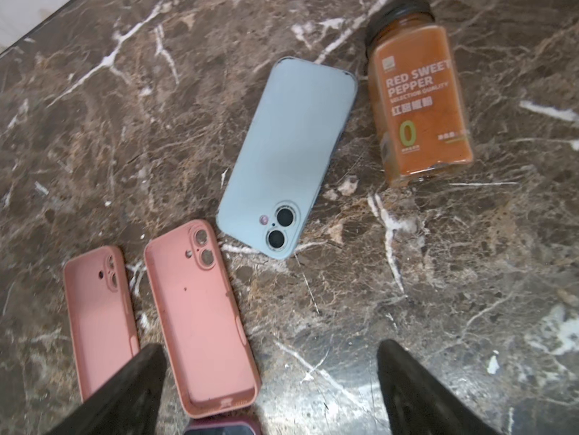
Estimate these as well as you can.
Would tapping the orange spice jar from the left move it closer to the middle of the image?
no
For a narrow frame that holds only half the photo, right or left, which half should go in so the orange spice jar is included?
right
